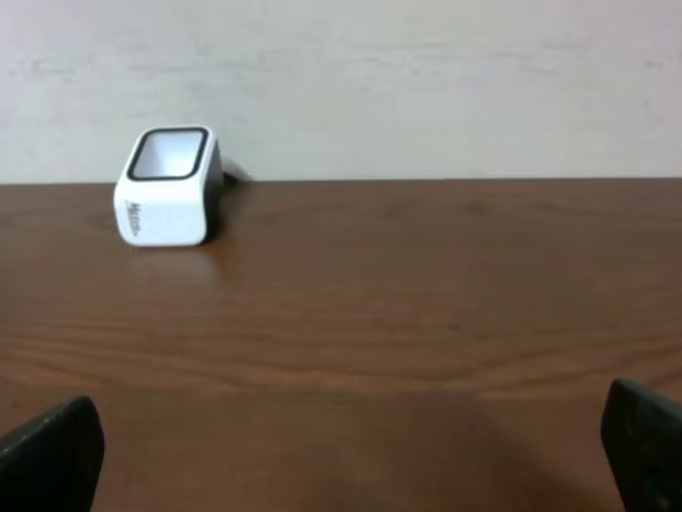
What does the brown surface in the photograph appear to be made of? Wood or wood-effect laminate
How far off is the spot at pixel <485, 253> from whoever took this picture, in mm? 455
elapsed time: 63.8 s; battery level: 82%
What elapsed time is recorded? The recorded elapsed time is 63.8 s.
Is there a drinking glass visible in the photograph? No, there is no drinking glass visible in the photograph.
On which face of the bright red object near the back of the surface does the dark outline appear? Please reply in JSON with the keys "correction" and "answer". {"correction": "The object near the back of the surface is white, not bright red.", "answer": "The dark outline appears on its top face."}
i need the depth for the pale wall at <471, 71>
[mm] 539
